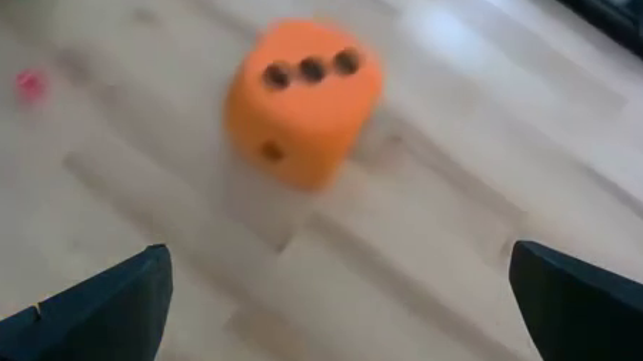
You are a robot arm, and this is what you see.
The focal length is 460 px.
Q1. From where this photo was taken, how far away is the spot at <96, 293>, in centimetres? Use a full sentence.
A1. From the viewpoint of this photo, the spot at <96, 293> is 7.8 cm away.

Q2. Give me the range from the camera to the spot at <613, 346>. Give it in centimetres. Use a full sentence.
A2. The range from the camera to the spot at <613, 346> is 7.7 cm.

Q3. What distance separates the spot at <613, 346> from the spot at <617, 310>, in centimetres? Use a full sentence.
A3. The direct distance between the spot at <613, 346> and the spot at <617, 310> works out to 0.7 cm.

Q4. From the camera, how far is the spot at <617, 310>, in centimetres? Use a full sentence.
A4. In camera coordinates, the spot at <617, 310> has a depth of 7.6 cm.

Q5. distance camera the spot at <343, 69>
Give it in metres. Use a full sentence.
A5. In this image, the depth of the spot at <343, 69> is roughly 0.282 m.

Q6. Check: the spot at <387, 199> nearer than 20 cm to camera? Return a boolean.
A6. false

